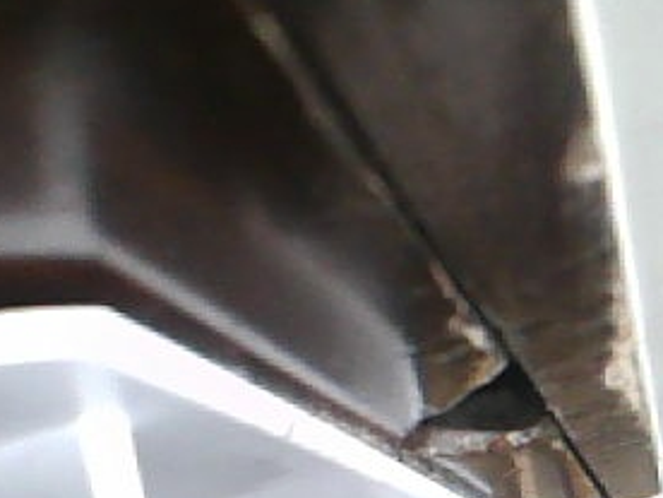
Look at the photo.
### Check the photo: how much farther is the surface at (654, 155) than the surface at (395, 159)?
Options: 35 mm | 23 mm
35 mm

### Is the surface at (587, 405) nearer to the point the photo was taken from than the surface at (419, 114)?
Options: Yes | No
No

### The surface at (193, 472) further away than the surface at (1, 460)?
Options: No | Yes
Yes

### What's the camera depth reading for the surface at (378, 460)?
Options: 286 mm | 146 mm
146 mm

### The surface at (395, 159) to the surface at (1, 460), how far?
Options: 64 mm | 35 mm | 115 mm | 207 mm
35 mm

